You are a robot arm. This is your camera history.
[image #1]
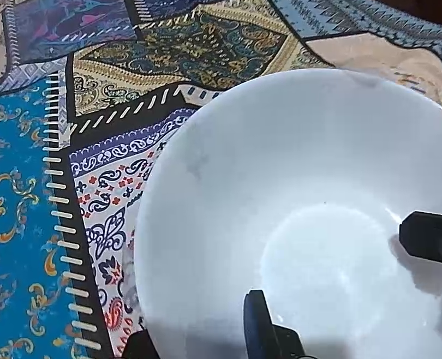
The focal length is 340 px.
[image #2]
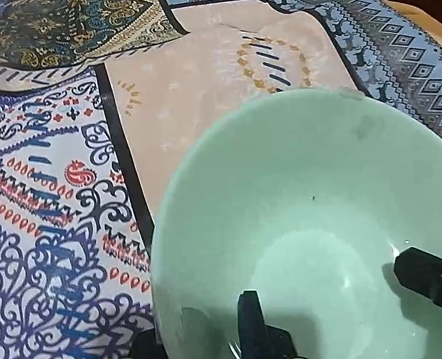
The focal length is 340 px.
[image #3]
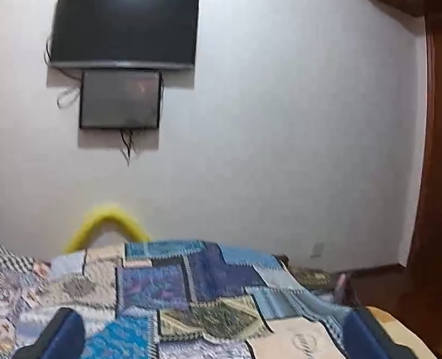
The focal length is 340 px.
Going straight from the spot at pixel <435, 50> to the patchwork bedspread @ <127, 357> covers 104.1 inches.
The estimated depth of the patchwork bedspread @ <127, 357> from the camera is 19.9 inches.
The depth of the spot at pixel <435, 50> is 78.7 inches.
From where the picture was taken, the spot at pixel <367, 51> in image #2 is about 8.9 inches away.
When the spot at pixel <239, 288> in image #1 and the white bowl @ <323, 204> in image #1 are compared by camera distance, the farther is the white bowl @ <323, 204> in image #1.
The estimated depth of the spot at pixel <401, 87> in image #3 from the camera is 84.4 inches.
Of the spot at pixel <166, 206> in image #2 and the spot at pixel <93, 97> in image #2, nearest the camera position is the spot at pixel <166, 206> in image #2.
